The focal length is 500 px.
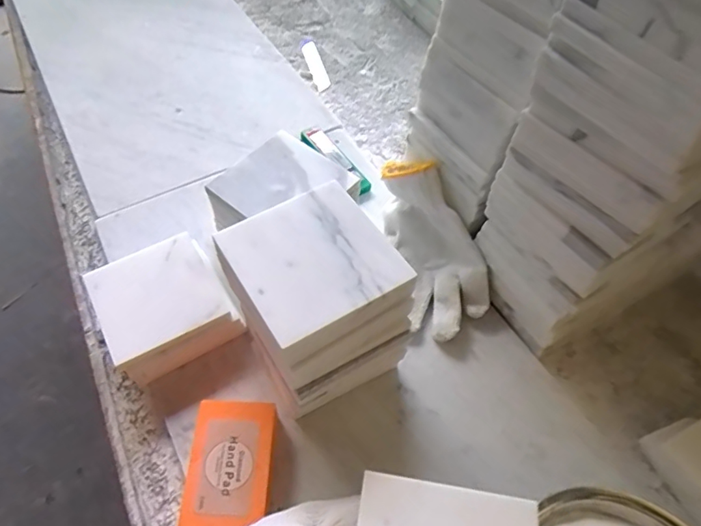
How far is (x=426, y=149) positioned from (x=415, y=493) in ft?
0.95

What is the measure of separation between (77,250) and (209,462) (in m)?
0.30

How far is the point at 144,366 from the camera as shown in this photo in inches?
15.98

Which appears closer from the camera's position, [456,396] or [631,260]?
[631,260]

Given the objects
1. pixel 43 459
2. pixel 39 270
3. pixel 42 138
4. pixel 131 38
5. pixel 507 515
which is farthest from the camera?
pixel 39 270

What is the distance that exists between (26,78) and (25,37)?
0.218 ft

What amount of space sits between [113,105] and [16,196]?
4.078 ft

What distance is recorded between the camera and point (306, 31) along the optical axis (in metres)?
0.74

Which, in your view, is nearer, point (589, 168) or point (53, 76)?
point (589, 168)

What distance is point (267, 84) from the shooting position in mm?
678

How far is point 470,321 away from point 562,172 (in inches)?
7.08

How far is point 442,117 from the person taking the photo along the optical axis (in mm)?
430

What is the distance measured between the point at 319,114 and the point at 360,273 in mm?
366

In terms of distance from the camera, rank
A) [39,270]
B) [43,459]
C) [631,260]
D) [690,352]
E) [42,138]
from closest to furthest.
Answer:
[631,260] < [690,352] < [42,138] < [43,459] < [39,270]

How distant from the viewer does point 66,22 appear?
0.73m

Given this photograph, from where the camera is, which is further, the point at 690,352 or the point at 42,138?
the point at 42,138

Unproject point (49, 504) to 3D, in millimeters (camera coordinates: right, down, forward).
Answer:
(-696, 558, 1109)

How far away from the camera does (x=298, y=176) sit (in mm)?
460

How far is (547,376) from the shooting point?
1.471 feet

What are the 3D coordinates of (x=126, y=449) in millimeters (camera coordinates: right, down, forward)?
(-188, 156, 407)

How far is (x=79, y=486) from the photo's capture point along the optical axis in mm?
1139

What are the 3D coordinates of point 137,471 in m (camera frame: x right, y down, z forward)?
(-0.173, 0.170, 0.396)

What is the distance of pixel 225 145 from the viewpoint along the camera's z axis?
0.60m
